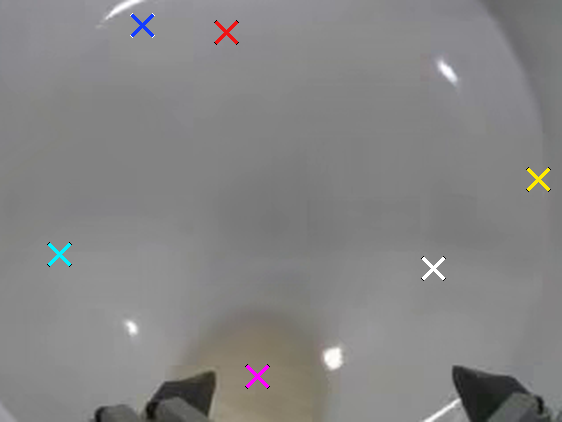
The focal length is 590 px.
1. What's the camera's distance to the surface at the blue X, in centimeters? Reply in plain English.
Relative to the camera, the surface at the blue X sits at a depth of 29.4 cm.
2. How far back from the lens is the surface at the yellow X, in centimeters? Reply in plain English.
The surface at the yellow X lies at roughly 31.2 cm from the camera.
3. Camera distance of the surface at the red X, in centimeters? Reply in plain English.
The image puts the surface at the red X at a depth of 30.2 cm.
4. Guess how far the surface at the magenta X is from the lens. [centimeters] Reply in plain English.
The camera sees the surface at the magenta X at a depth of 31.9 cm.
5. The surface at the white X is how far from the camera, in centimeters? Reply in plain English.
In camera coordinates, the surface at the white X has a depth of 32.5 cm.
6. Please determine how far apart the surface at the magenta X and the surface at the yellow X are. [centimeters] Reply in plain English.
The actual distance between the surface at the magenta X and the surface at the yellow X is close to 18.7 cm.
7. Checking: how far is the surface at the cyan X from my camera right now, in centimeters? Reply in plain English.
The surface at the cyan X has a depth from the camera of 29.9 cm.
